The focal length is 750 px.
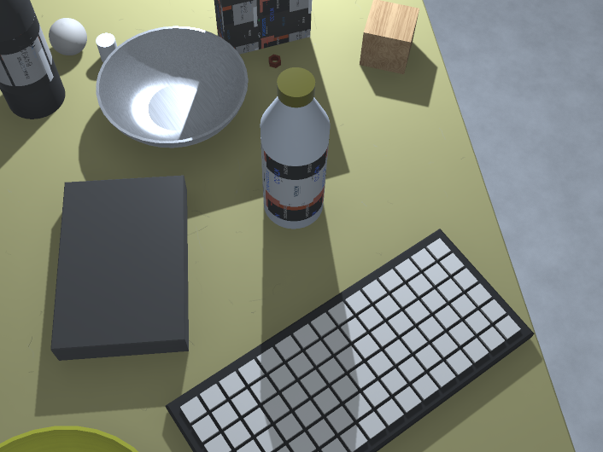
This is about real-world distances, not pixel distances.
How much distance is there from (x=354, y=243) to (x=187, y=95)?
0.246 m

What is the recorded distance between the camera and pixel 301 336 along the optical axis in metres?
0.659

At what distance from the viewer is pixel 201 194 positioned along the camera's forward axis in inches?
29.47

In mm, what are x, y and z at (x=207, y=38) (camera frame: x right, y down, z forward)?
(-100, -198, 798)

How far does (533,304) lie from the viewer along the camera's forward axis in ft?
4.560

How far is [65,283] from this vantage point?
0.667m

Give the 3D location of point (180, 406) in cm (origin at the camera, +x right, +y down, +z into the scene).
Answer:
(-10.1, 15.0, 63.0)

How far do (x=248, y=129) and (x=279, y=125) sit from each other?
0.604 feet

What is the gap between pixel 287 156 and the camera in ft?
2.051

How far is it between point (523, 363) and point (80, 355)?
38.8 centimetres

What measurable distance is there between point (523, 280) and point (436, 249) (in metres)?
0.771

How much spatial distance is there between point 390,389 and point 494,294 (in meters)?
0.135

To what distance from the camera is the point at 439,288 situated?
68.4 centimetres

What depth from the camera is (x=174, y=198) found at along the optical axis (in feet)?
2.337

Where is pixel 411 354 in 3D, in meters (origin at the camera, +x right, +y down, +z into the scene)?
(0.095, 0.112, 0.656)

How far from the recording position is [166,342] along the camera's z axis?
64.5 cm

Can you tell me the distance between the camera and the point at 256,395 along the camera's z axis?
63.3cm
